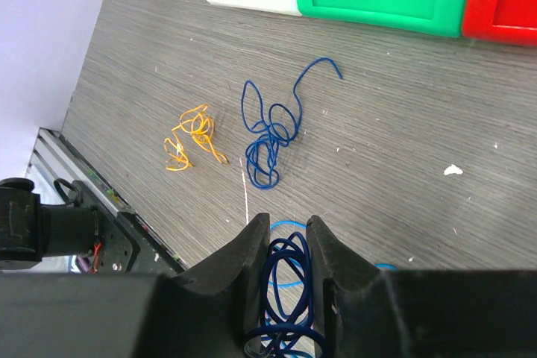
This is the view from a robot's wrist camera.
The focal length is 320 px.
Query: Quick check: fingertips to the white fleck @ column 453, row 169, along the approach axis, how far in m?
Result: 0.054 metres.
Query: Need the left-right offset of the white fleck @ column 453, row 169 wrt the fingertips. I need it in m.
Result: 0.104 metres to the right.
Query: Teleop check — nudging the hand 0.15 metres forward, would it still be short of the glossy green plastic bin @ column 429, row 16? Answer yes or no.
Result: No.
Query: What side-to-side motion aligns the claw with the glossy green plastic bin in m?
Result: 0.083 metres to the right.
